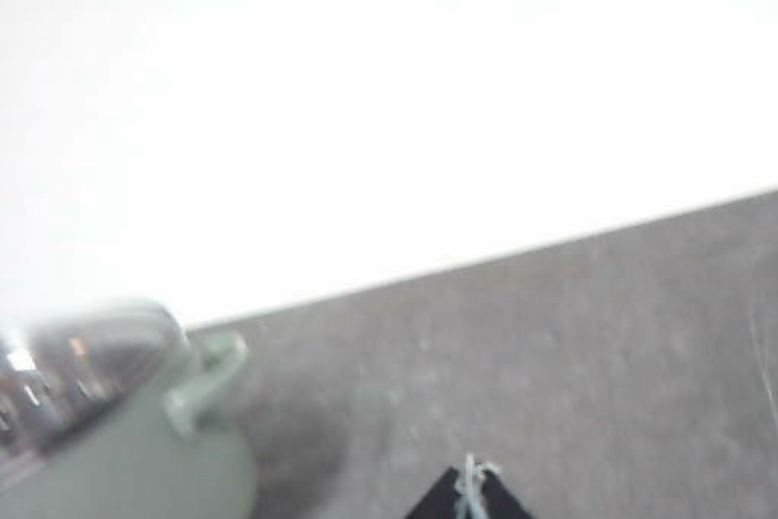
Is the lid at (52, 375) left or right of the robot hand? Tell me briefly.
Confirmed: left.
Along the direction of approach, how far does the lid at (52, 375) lie ahead of the tips? [mm] Tell me briefly.
Looks like 301 mm.
